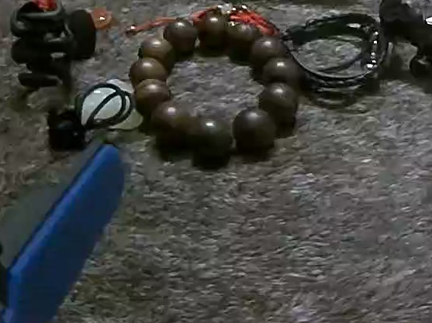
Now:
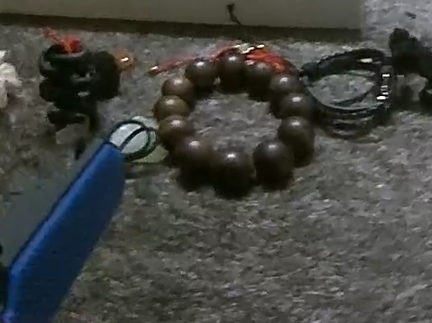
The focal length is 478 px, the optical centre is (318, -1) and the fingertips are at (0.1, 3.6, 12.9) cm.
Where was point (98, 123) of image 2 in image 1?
[72, 86]
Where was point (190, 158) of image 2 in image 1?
[167, 125]
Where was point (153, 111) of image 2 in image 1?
[130, 74]
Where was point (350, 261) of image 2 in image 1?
[334, 241]
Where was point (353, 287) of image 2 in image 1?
[336, 270]
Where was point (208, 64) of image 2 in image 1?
[188, 25]
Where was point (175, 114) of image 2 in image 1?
[152, 78]
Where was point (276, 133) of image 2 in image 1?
[257, 100]
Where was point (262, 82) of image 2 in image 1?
[244, 45]
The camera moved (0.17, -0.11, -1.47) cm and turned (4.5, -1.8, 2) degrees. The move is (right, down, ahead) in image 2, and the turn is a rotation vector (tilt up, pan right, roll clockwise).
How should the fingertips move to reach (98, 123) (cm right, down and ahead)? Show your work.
In image 1: (72, 86)
Lens distortion: too large to triangulate
Estimated depth: about 24.5 cm
Right of the camera: about -12.5 cm
Down from the camera: about 7.1 cm
From the fingertips = (right, down, depth) - fingertips = (-12.5, 7.1, 24.5) - (0.1, 3.6, 12.9) = (-12.6, 3.5, 11.6) cm
Between the fingers? no
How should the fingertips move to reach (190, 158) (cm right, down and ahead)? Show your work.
In image 1: (167, 125)
Lens distortion: too large to triangulate
Estimated depth: about 21.0 cm
Right of the camera: about -6.0 cm
Down from the camera: about 7.5 cm
From the fingertips = (right, down, depth) - fingertips = (-6.0, 7.5, 21.0) - (0.1, 3.6, 12.9) = (-6.1, 3.9, 8.1) cm
Between the fingers? no
